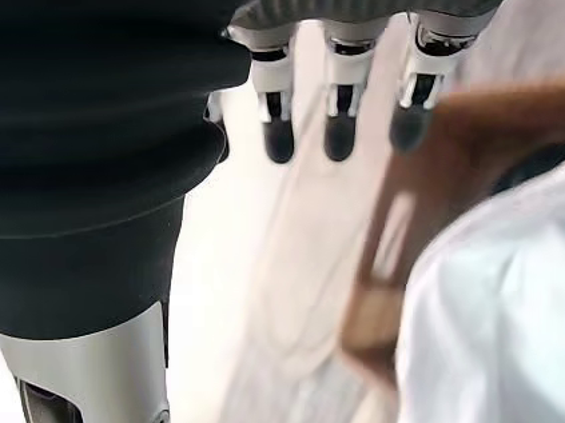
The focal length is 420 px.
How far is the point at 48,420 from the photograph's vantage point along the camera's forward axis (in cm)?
8.4

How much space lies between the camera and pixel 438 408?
0.24 metres

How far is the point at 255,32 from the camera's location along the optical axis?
10.5cm

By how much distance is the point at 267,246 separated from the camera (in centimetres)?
112.0

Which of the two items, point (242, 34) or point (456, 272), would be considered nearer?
point (242, 34)

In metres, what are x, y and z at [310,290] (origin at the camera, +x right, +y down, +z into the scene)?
(0.063, 0.170, 0.900)

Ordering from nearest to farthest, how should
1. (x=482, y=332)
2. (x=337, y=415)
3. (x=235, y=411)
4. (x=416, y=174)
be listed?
(x=482, y=332), (x=416, y=174), (x=337, y=415), (x=235, y=411)

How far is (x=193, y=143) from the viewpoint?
0.07 meters

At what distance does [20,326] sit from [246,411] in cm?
101.5

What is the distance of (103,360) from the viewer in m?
0.08

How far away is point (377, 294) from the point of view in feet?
1.48

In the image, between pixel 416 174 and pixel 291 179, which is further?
pixel 291 179

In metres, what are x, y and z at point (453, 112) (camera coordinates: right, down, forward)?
(0.168, -0.095, 0.430)

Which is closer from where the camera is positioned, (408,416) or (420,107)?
(420,107)

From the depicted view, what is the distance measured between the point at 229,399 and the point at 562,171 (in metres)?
1.00

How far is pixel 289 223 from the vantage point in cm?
106.5

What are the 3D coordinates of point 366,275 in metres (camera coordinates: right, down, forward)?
(0.090, 0.068, 0.443)

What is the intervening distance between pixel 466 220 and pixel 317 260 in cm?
65.9

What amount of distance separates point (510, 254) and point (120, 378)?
0.23 metres

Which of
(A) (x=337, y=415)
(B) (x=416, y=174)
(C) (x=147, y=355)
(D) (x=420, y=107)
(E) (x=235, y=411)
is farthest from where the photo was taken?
(E) (x=235, y=411)

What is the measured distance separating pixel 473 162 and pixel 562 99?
139 millimetres

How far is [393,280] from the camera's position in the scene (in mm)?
456
